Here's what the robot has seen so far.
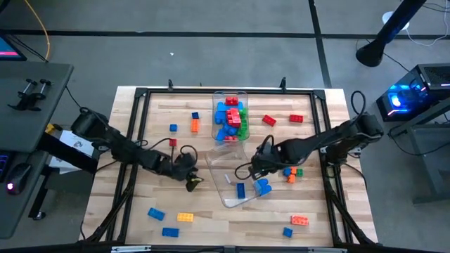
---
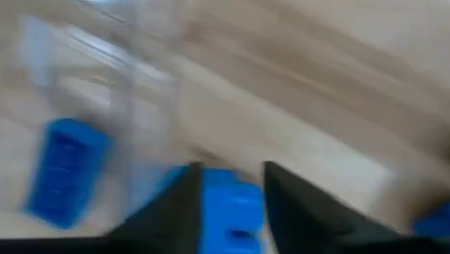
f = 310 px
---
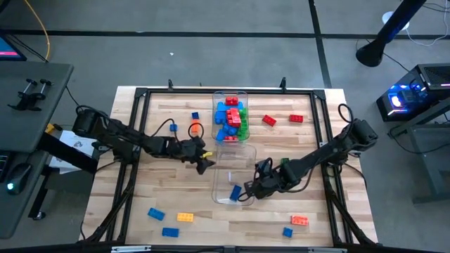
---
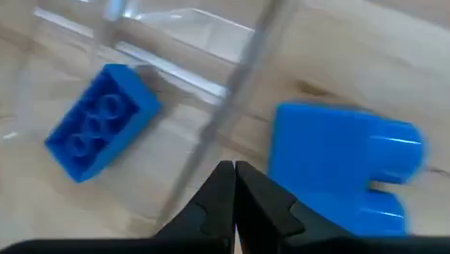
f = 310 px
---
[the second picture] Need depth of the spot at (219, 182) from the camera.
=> 18.0 centimetres
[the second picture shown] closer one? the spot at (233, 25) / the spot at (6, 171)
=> The spot at (233, 25)
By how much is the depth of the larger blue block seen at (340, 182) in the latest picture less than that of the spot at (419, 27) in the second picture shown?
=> 3.4 centimetres
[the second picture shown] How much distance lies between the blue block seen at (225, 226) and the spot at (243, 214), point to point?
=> 1.2 centimetres
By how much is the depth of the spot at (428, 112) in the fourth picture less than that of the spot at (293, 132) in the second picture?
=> 3.9 centimetres
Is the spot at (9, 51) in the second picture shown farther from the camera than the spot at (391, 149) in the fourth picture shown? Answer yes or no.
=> Yes
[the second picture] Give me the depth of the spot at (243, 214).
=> 17.6 centimetres
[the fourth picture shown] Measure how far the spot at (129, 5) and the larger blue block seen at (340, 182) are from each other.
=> 14.9 centimetres
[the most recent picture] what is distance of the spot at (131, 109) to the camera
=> 16.6 centimetres
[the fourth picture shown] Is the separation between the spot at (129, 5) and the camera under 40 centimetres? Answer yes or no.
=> Yes
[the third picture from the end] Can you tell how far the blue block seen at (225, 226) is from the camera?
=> 17.6 centimetres
